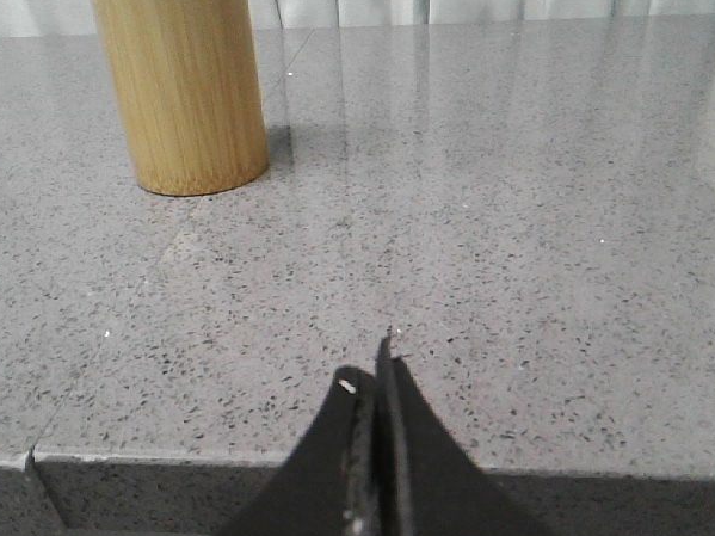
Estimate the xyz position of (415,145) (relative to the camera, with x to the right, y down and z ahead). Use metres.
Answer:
(0.039, -0.082, 0.389)

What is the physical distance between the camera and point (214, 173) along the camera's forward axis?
33.4 cm

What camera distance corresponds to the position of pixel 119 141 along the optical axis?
420 mm

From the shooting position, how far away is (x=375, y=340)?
0.738 ft

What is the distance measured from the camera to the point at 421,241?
0.284 metres

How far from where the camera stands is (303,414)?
0.643 ft

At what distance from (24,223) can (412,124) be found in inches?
9.97

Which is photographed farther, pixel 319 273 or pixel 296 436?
pixel 319 273

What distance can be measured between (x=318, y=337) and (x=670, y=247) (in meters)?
0.166

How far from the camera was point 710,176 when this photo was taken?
1.071ft

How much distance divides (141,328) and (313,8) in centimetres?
58.1

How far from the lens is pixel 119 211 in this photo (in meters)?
0.326

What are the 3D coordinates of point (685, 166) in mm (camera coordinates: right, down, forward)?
(189, -58, 338)

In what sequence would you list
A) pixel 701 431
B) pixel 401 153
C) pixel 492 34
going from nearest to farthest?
pixel 701 431
pixel 401 153
pixel 492 34

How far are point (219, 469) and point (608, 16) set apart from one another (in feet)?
2.325

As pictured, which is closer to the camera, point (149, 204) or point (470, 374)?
point (470, 374)

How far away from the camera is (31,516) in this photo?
197 mm

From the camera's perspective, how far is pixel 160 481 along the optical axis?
0.188 meters

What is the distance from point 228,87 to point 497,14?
0.496 meters

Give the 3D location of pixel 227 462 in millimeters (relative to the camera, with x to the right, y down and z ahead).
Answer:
(-40, 59, 182)

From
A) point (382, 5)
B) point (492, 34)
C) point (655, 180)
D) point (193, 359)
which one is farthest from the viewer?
point (382, 5)

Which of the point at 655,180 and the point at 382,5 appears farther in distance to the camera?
the point at 382,5

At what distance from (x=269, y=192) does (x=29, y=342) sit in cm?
14.8
